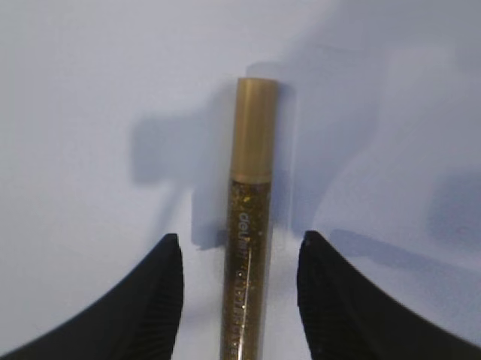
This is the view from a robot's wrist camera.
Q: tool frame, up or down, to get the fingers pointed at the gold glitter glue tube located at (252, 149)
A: up
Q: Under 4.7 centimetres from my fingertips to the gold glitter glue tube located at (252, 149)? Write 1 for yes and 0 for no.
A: 1
